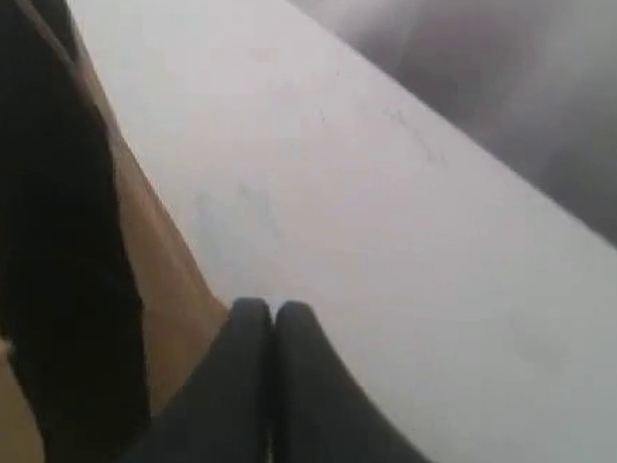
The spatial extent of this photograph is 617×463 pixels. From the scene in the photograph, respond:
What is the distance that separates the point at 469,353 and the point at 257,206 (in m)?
0.180

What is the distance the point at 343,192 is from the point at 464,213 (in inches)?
3.66

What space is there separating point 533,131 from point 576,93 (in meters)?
0.064

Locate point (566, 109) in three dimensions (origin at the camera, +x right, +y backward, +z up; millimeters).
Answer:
(214, -585, 102)

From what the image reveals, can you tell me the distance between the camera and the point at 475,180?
547mm

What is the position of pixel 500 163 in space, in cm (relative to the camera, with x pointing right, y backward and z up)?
(15.2, -55.6, 5.4)

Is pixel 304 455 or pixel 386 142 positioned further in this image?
pixel 386 142

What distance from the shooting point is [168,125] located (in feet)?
1.724

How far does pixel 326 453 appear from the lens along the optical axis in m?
0.077

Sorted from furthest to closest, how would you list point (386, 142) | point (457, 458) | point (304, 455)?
point (386, 142) > point (457, 458) > point (304, 455)

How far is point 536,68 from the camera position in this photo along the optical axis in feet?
1.888

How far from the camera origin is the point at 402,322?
1.605 ft

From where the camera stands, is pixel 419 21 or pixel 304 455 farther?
pixel 419 21

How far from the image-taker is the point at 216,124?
53.3 centimetres

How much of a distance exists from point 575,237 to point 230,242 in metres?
0.258

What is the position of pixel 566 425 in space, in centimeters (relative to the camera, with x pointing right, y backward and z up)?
(16.7, -47.5, -12.5)

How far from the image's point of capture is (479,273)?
51.3 cm

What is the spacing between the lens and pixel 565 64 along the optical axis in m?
0.554

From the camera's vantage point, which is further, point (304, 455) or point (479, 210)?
point (479, 210)

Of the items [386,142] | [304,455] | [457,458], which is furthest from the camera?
[386,142]

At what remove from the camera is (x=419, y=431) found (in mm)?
460

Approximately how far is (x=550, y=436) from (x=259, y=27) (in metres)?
0.379

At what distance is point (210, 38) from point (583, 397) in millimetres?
386
